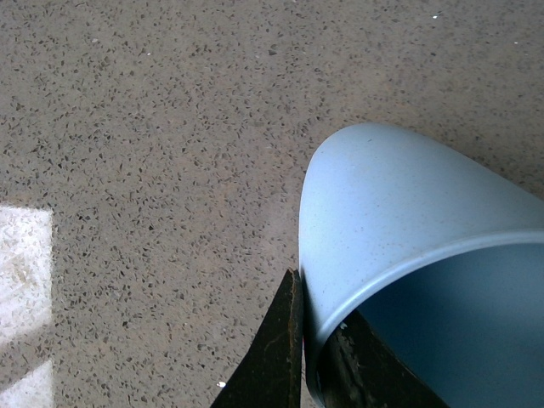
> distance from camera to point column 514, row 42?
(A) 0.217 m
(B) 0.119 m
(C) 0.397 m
A
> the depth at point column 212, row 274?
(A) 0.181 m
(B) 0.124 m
A
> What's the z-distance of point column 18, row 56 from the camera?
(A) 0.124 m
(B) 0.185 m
B
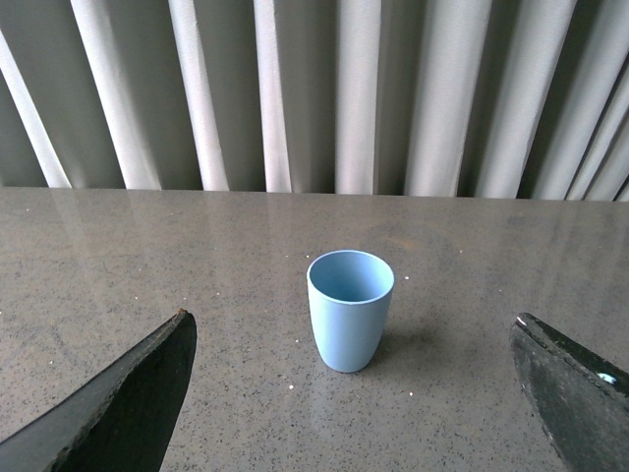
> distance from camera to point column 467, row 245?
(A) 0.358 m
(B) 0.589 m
B
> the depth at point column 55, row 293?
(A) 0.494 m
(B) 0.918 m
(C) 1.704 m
A
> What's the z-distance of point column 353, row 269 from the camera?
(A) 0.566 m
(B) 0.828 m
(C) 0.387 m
C
